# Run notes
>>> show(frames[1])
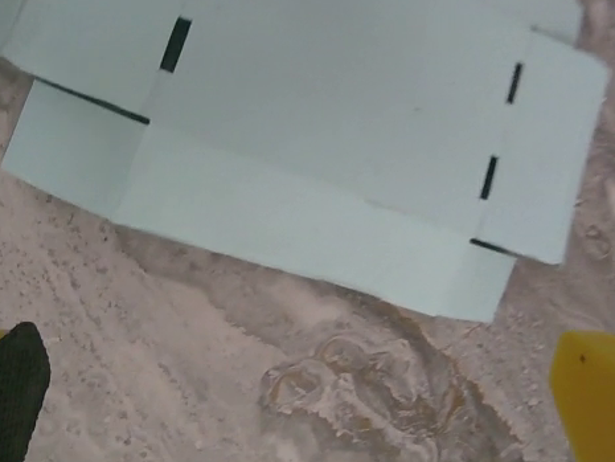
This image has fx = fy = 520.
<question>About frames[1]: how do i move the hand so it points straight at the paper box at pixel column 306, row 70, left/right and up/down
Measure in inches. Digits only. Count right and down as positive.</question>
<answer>[0.2, -0.7]</answer>
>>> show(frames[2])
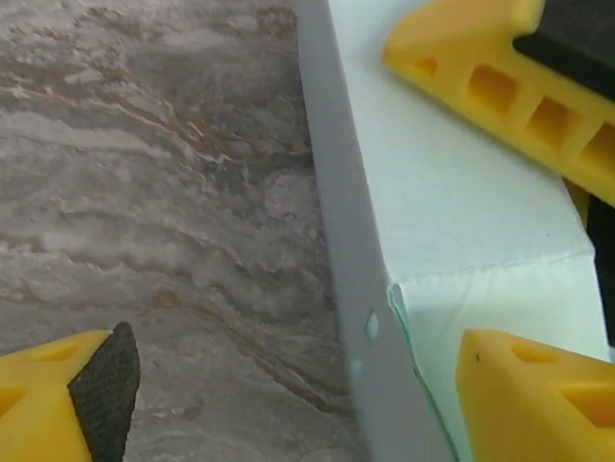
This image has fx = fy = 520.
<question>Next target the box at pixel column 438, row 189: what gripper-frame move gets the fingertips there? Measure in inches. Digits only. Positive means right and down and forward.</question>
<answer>[1.2, -0.8, 1.1]</answer>
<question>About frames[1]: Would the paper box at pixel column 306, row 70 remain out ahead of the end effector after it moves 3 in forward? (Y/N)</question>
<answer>Y</answer>
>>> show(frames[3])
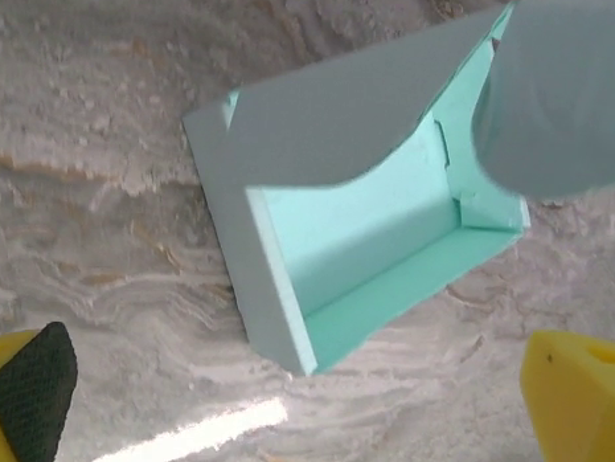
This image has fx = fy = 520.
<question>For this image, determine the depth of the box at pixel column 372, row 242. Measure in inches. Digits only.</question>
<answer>10.2</answer>
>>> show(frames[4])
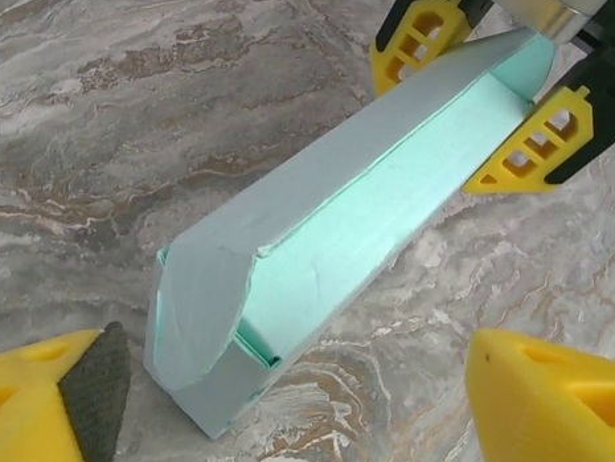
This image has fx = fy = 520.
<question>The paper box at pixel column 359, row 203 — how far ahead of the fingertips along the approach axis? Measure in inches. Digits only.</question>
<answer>2.4</answer>
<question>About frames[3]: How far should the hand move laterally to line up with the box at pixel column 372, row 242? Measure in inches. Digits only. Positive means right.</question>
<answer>1.6</answer>
